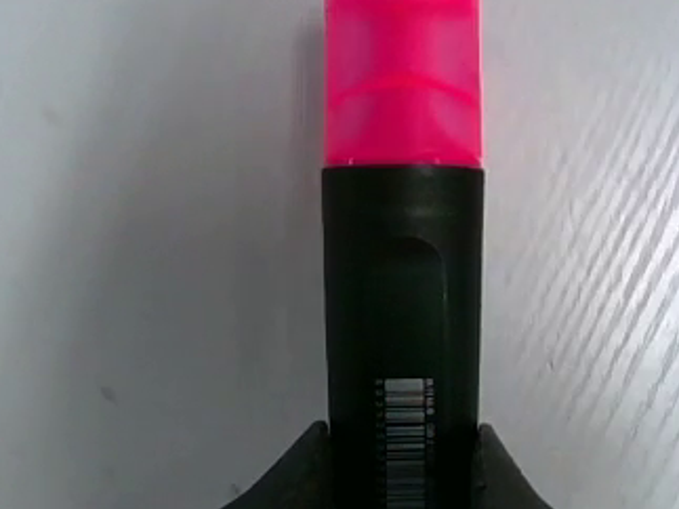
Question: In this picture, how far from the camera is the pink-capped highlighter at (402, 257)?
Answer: It's 5.3in away.

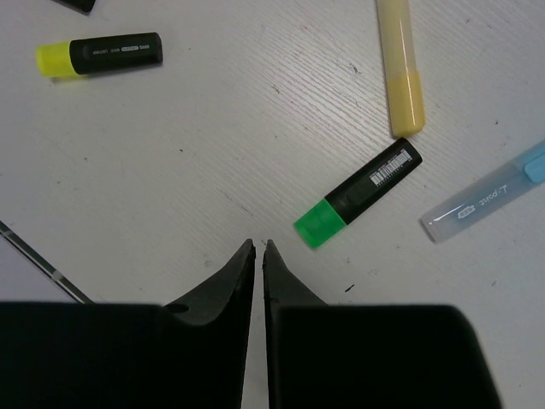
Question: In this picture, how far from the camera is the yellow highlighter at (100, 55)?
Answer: It's 10.7in away.

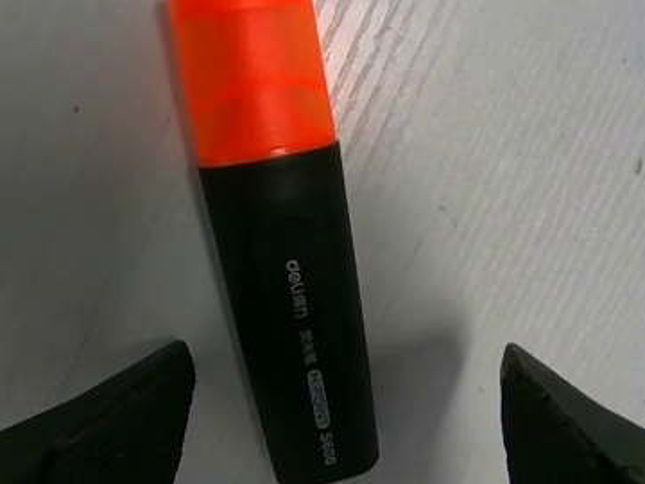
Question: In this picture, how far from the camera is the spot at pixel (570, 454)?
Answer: It's 3.6in away.

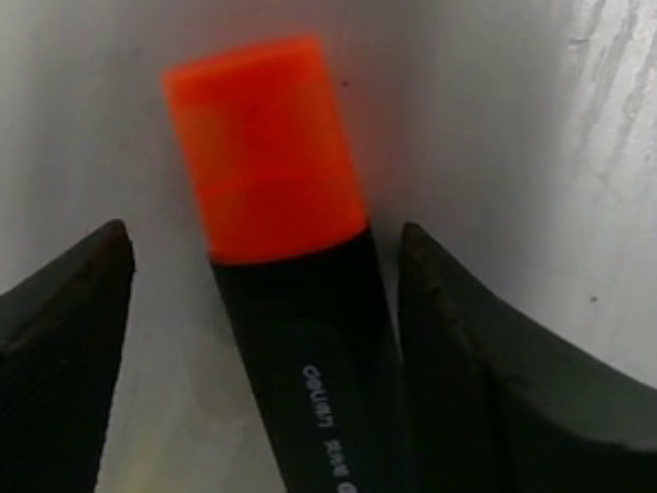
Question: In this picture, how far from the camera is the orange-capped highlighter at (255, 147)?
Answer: It's 5.1in away.

